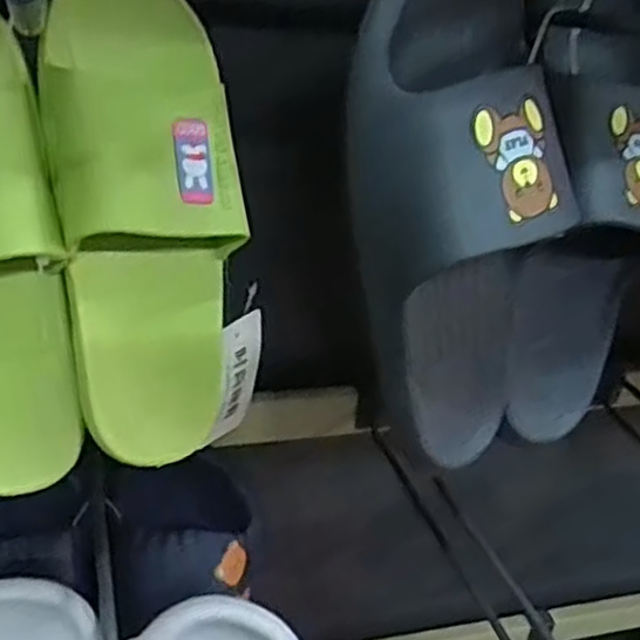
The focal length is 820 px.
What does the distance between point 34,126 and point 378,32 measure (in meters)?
0.162

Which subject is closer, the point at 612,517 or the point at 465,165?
the point at 465,165

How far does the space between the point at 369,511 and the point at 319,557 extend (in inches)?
3.68

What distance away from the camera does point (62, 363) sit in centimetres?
40.9

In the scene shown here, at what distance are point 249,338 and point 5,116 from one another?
0.175 metres

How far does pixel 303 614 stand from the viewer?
1.008 m

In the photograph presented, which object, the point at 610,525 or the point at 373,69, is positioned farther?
the point at 610,525

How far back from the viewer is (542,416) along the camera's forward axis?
52.7cm

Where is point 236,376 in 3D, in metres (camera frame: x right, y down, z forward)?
(-0.049, 0.033, 0.476)

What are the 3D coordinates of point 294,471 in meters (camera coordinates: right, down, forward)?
(-0.030, 0.183, 0.975)

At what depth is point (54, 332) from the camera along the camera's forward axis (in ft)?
1.334

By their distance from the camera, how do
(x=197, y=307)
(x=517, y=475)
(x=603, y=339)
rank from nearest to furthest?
(x=197, y=307), (x=603, y=339), (x=517, y=475)

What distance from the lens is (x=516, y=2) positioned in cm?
43.1

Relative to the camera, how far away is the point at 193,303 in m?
0.432

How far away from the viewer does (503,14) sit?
432 mm

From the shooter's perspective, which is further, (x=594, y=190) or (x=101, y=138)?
(x=594, y=190)

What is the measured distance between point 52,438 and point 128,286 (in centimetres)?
8.6

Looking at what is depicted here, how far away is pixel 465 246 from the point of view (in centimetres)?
39.4

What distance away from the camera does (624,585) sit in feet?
3.766

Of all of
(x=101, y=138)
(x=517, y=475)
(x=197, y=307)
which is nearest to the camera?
(x=101, y=138)

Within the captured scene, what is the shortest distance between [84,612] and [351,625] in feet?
1.993

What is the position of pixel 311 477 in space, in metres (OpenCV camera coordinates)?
(-0.011, 0.190, 0.975)

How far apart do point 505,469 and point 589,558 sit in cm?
17.3
